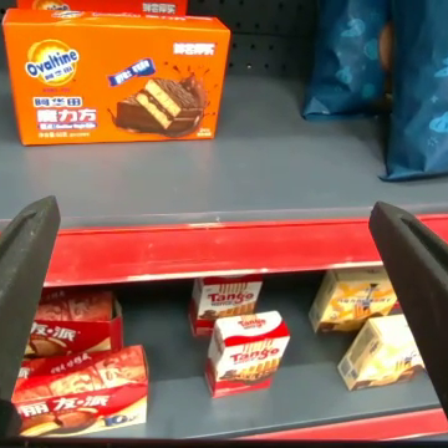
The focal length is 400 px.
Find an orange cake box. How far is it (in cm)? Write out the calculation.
Location: (117, 74)
Edges: (10, 77), (223, 77)
Size in pixels = 223 - 10 = 213 px
Physical size ≈ 17.2 cm
Distance from the camera = focal length · physical size / size in pixels = 400 · 17.2 / 213 = 32.3 cm
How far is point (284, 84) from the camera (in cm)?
52.6
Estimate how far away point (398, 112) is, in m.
0.36
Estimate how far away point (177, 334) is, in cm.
66.5
